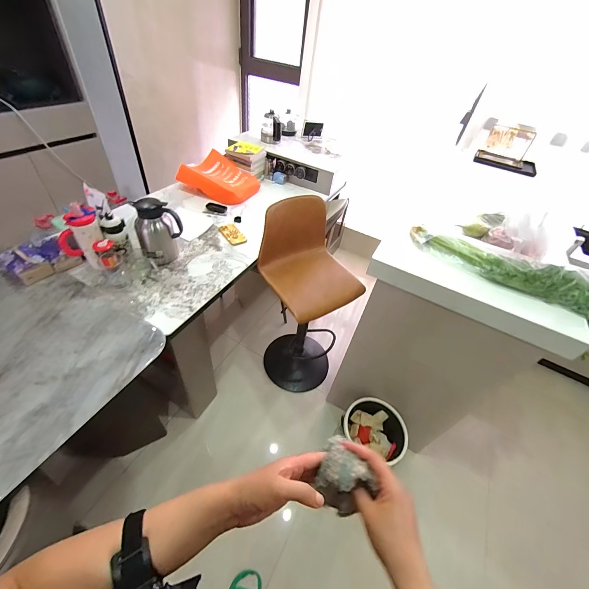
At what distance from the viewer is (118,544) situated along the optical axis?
0.317m

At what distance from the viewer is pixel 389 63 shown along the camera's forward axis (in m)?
1.891

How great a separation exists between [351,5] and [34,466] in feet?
8.848

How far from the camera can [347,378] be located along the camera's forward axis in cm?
140.9

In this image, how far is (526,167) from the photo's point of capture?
177.2cm

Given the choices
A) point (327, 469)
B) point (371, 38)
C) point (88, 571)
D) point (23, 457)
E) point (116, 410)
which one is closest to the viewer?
point (88, 571)

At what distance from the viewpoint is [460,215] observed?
210.5 centimetres

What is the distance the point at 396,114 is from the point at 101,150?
2.181 m

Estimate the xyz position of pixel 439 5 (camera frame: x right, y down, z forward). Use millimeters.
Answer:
(868, -1739, 1642)

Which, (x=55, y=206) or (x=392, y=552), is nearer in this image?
(x=392, y=552)

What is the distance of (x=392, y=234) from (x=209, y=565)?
2.387 m

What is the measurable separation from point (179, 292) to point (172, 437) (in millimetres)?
806

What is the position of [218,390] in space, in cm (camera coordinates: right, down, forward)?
(-42.4, 53.2, 159.9)

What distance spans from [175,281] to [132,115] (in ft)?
4.769

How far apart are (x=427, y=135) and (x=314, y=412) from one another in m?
2.056

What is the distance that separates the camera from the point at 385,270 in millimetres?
950

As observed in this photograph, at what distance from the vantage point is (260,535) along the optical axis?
3.912 feet

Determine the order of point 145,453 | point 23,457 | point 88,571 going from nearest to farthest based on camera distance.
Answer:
point 88,571 → point 23,457 → point 145,453

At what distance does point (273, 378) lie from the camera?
175.8cm

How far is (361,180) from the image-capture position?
2.322m

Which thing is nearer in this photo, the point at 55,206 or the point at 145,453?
the point at 145,453

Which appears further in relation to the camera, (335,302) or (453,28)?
(453,28)

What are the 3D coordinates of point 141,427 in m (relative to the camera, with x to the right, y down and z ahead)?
(-0.678, 0.587, 1.269)
